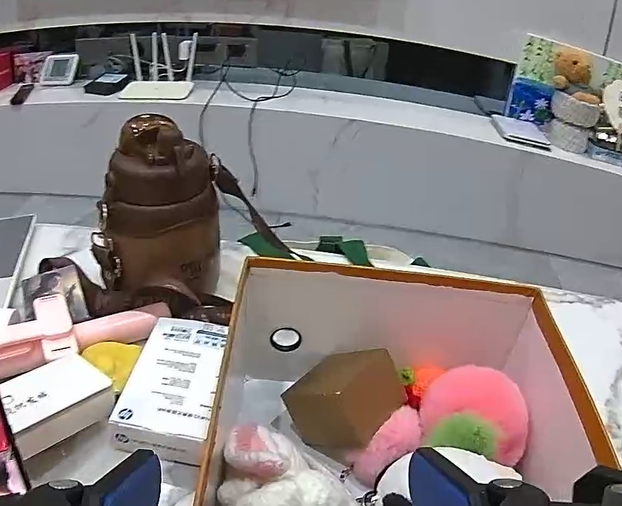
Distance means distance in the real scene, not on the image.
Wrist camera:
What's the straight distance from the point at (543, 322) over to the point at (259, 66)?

The 3D distance between the point at (543, 322) and the point at (259, 66) comes to 1.39 m.

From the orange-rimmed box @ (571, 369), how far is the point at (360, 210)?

The segment joining the orange-rimmed box @ (571, 369) and the point at (360, 210) has a length of 1.22 m.

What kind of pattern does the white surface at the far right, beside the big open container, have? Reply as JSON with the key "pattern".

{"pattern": "marble veining"}

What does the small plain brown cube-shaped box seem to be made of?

Cardboard

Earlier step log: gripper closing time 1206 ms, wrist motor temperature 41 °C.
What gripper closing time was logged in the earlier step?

The logged gripper closing time was 1206 ms.

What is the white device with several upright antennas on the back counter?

A Wi-Fi router

